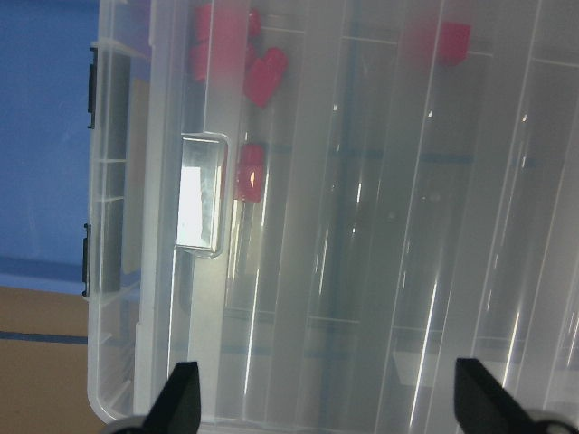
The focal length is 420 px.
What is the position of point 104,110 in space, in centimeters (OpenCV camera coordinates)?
(-12.5, -7.2, 27.9)

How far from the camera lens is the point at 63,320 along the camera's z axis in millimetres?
482

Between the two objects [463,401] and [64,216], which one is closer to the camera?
[463,401]

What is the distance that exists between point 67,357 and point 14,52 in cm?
34.1

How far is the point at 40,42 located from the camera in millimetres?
429

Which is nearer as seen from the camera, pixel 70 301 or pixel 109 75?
pixel 109 75

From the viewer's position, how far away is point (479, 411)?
125mm

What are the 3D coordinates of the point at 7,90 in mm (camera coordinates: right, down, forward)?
(-298, -134, 438)

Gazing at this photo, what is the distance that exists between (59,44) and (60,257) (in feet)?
0.743

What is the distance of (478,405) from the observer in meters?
0.127

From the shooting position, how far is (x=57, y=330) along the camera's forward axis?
48.4cm

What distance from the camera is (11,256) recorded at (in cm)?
46.9

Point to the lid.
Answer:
[249,171]

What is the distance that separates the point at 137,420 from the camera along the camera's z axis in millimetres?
212

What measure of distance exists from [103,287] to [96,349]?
0.047 metres

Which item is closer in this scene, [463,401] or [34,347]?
[463,401]

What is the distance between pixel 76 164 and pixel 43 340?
21.2cm

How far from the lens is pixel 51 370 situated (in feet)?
1.620
